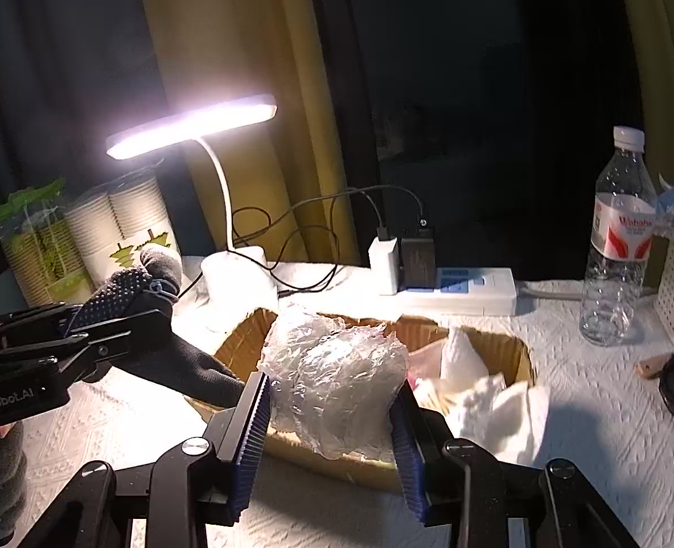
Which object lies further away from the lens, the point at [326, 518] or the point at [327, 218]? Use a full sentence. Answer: From the camera's viewpoint, the farther of the point at [326, 518] and the point at [327, 218] is the point at [327, 218].
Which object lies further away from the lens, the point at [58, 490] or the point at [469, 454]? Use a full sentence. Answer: From the camera's viewpoint, the farther of the point at [58, 490] and the point at [469, 454] is the point at [58, 490].
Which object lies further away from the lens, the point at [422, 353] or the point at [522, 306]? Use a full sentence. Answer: From the camera's viewpoint, the farther of the point at [422, 353] and the point at [522, 306] is the point at [522, 306].
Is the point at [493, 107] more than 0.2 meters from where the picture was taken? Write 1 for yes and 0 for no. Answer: 1
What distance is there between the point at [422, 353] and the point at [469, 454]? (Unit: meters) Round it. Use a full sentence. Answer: The distance from the point at [422, 353] to the point at [469, 454] is 0.22 meters.
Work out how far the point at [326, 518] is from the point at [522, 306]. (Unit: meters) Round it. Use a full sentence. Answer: As the crow flies, the point at [326, 518] to the point at [522, 306] is 0.33 meters.
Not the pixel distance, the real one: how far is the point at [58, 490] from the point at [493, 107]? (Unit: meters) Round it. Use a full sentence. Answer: A string stretched from the point at [58, 490] to the point at [493, 107] would measure 0.87 meters.
